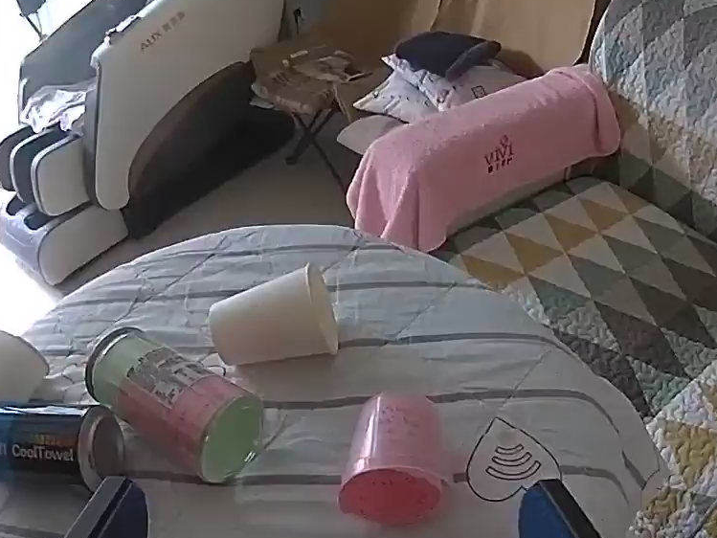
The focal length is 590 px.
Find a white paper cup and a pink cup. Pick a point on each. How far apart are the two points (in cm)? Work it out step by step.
White paper cup: pixel (274, 321), depth ≈ 44.3 cm
Pink cup: pixel (396, 467), depth ≈ 32.7 cm
Difference in the image plane ≈ 11.7 cm
Depth difference = 44.3 - 32.7 = 11.6 cm
Distance = sqrt(difference in the image plane^2 + depth difference^2) = sqrt(11.7^2 + 11.6^2) = 16.5 cm
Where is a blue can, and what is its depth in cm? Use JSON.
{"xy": [72, 446], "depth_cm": 37.6}
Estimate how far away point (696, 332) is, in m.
0.883
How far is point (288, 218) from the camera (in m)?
1.914
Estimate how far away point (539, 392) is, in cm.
42.1
